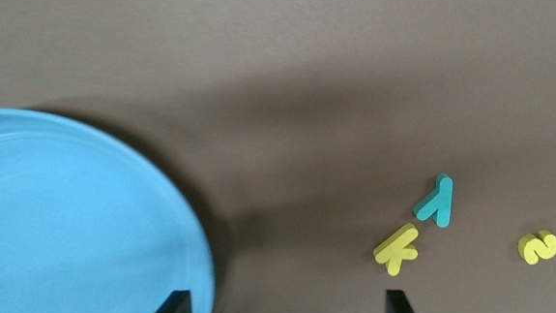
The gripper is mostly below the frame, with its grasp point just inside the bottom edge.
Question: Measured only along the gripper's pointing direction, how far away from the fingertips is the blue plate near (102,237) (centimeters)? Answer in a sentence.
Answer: Along where the gripper points, the separation between its tips and the blue plate near (102,237) is 6.7 centimeters.

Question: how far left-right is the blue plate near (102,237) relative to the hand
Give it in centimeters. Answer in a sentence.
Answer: Relative to the jaws, the side-to-side position of the blue plate near (102,237) is 12.0 centimeters to the left.

